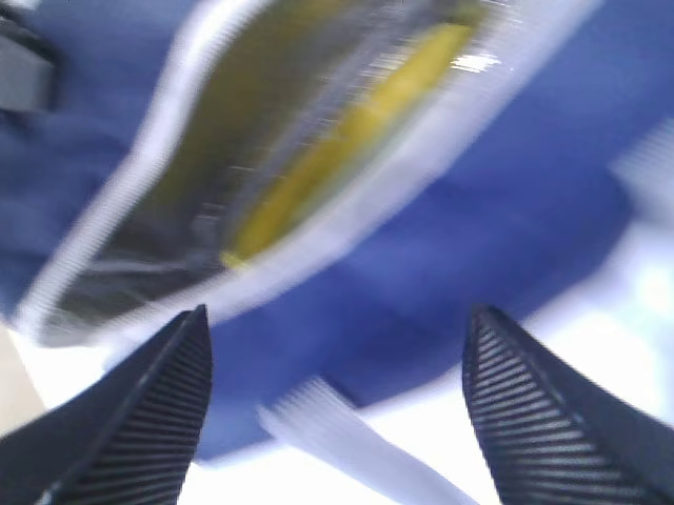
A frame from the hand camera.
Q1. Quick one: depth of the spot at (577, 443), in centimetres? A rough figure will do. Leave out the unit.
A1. 7

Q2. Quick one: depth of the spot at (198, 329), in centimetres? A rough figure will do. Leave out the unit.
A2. 11

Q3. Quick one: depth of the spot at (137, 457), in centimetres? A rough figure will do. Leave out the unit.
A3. 8

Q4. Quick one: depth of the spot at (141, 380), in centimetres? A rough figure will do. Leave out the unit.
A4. 9

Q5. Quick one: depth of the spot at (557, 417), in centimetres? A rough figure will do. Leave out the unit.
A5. 8

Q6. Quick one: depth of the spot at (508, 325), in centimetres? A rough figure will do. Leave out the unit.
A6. 11

